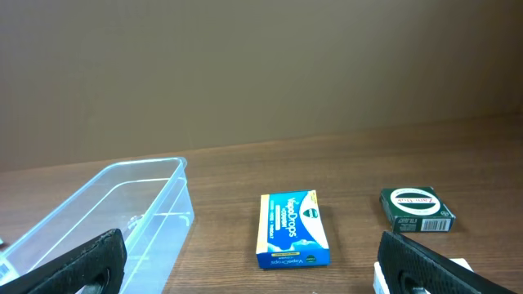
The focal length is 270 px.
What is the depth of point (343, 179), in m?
0.450
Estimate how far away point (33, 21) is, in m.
0.546
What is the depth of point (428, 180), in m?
0.414
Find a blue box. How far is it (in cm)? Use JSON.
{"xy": [292, 245], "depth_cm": 29.5}
